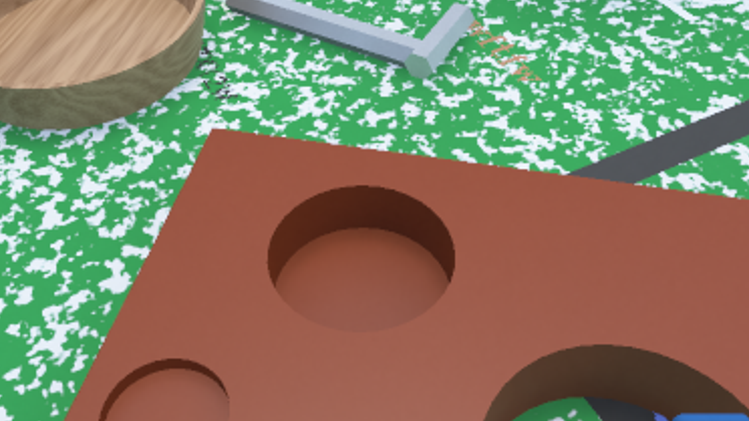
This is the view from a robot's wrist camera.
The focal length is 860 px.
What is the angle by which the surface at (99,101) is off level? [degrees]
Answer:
79
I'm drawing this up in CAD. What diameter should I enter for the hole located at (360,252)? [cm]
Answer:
3.8
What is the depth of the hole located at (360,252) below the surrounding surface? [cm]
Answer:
1.4
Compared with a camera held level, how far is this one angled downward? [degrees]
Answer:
48
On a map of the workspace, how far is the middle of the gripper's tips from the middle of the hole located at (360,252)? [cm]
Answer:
6.1
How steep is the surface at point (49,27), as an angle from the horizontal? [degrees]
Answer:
0
